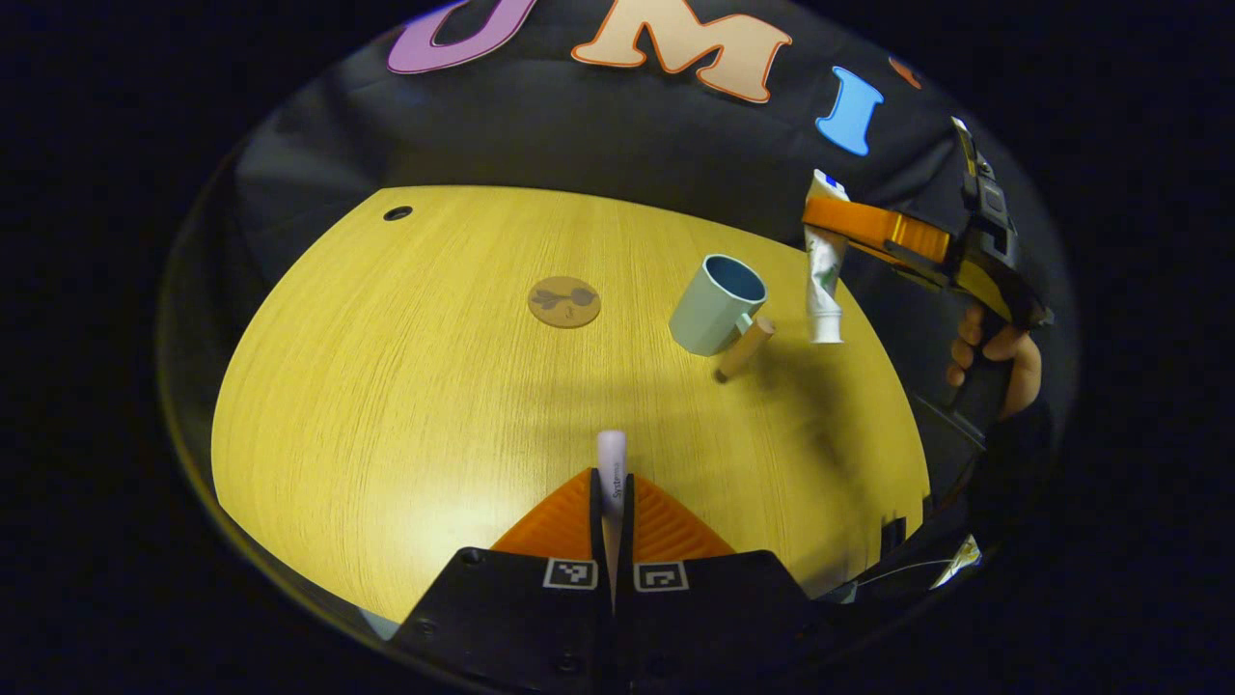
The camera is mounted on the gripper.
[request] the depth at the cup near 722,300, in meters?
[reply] 0.284 m
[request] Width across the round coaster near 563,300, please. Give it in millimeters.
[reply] 84 mm
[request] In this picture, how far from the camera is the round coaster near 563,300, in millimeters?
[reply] 349 mm
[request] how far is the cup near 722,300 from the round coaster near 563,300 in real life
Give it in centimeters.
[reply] 17.7 cm
